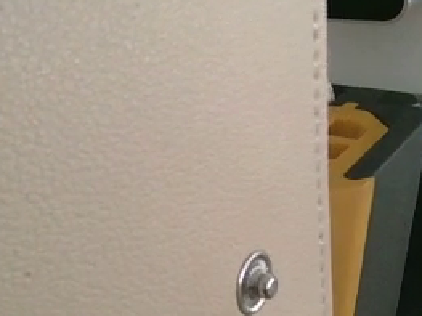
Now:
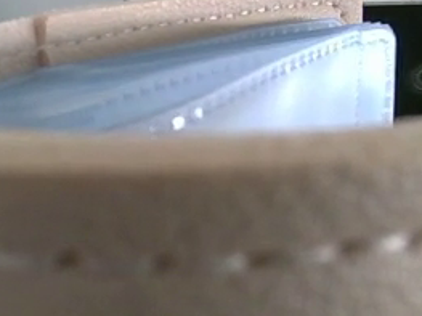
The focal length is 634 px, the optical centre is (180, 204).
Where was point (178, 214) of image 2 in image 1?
out of view
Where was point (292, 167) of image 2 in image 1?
out of view
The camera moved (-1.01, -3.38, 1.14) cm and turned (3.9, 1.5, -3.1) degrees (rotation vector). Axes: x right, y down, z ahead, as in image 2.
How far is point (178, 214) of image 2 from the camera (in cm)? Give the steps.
In image 1: out of view, so can't triangulate
Depth by eye: about 4.3 cm
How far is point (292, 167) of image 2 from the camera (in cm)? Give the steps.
In image 1: out of view, so can't triangulate
Depth by eye: about 4.3 cm
